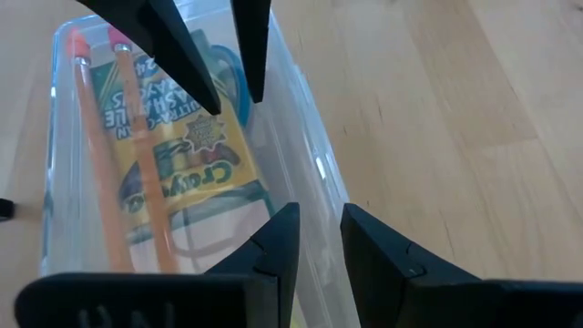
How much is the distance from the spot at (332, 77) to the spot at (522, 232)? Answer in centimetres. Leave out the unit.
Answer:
14.7
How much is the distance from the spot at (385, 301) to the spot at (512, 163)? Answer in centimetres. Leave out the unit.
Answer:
16.1
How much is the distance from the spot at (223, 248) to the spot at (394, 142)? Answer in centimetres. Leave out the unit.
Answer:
12.2
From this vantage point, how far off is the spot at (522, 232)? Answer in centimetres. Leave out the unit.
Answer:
16.2
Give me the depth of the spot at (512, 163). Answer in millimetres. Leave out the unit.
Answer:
175
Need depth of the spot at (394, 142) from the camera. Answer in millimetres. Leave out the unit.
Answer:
186
